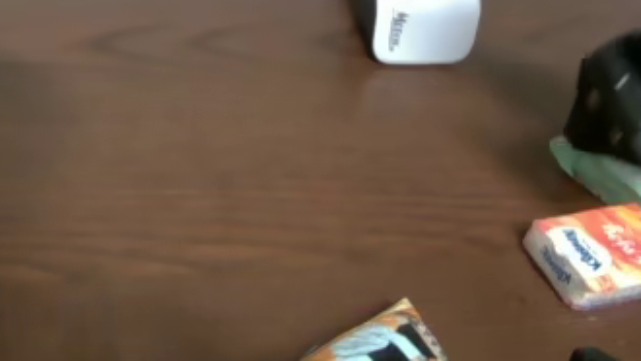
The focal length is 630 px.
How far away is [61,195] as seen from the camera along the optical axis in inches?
14.69

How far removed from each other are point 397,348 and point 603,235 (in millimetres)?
171

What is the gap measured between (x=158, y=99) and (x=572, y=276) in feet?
0.966

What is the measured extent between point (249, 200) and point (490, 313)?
154 mm

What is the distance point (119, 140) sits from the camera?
417 millimetres

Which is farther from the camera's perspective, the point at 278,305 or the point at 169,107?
the point at 169,107

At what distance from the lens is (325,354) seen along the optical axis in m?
0.269

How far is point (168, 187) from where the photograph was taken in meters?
0.393

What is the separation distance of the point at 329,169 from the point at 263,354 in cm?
14.8

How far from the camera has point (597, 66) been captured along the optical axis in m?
0.339

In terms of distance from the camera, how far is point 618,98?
13.14 inches

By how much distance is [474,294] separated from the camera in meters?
0.372

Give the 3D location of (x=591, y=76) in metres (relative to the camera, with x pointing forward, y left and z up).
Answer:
(0.344, -0.140, 0.054)

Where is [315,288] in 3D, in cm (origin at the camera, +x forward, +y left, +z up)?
(35.6, 0.4, -6.0)

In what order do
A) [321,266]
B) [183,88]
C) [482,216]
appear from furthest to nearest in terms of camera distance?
[183,88] → [482,216] → [321,266]

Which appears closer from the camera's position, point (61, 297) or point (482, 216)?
point (61, 297)

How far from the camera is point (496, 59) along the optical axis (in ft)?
1.858

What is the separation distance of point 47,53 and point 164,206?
0.194 m

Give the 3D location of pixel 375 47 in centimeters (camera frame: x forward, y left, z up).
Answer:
(51.7, -4.3, 10.8)

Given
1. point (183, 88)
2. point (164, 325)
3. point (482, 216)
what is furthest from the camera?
point (183, 88)

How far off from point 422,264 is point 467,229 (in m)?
0.046

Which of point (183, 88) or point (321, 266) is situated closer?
point (321, 266)

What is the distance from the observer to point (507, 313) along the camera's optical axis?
36.5 cm
